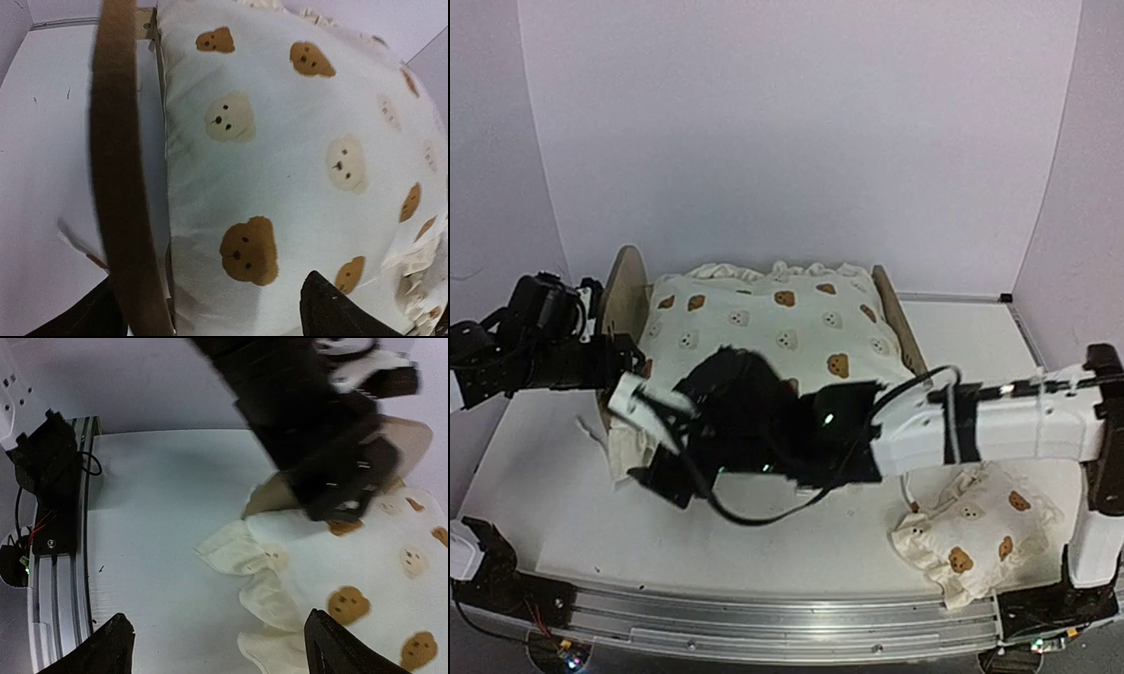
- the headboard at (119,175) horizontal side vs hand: left
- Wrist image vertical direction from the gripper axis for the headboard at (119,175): up
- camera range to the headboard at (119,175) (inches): 2.0
